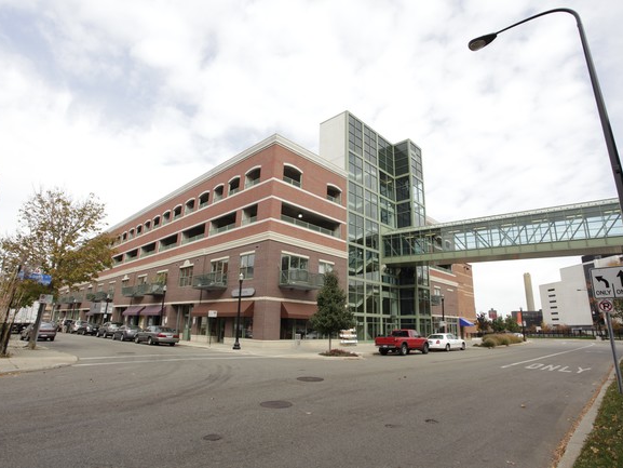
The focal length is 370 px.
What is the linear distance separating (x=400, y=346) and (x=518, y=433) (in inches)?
770

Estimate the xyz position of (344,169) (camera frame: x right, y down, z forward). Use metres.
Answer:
(3.56, -6.86, 39.46)

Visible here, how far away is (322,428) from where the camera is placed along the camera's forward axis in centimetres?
651

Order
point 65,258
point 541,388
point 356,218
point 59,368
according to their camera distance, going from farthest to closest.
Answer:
point 356,218 > point 65,258 > point 59,368 > point 541,388

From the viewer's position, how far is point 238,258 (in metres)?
32.6

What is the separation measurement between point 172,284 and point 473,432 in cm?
3919

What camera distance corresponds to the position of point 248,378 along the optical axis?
39.3 feet

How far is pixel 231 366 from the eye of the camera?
1533 cm

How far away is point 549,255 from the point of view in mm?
32451

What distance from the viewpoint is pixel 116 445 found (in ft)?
17.7

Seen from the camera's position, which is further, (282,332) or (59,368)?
(282,332)

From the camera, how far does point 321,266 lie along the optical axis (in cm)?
3346

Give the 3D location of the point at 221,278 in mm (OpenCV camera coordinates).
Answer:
(-7892, 3905, 33120)

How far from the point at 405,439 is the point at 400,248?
116 ft

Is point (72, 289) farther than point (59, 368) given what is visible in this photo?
Yes

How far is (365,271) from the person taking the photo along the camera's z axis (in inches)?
1510

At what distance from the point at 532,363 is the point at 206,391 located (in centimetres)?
1831

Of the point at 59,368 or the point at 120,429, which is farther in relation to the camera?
the point at 59,368

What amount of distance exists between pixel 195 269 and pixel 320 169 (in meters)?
16.0

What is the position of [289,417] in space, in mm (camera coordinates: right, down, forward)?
(-410, 3507, 7144)

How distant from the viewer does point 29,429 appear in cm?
606

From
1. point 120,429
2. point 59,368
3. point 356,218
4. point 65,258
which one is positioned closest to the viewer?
point 120,429

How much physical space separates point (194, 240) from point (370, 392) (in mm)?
32829
